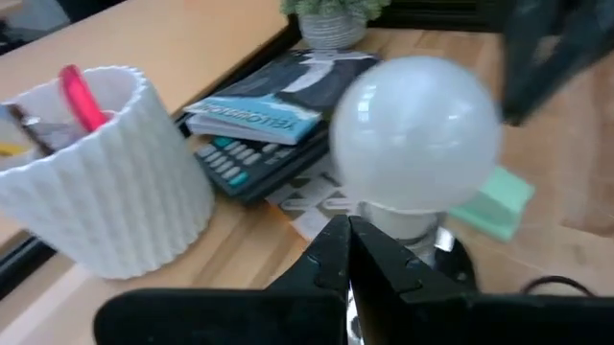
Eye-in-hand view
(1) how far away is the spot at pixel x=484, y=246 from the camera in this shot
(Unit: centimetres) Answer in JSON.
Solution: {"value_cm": 21.1}
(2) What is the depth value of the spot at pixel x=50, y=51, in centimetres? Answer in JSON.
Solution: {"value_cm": 72.6}
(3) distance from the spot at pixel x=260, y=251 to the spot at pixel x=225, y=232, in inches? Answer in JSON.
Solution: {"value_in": 1.5}
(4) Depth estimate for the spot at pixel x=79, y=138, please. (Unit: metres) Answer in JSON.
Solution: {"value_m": 0.222}
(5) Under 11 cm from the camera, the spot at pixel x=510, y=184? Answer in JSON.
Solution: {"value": false}
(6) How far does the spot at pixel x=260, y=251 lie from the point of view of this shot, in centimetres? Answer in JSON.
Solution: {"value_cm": 23.9}
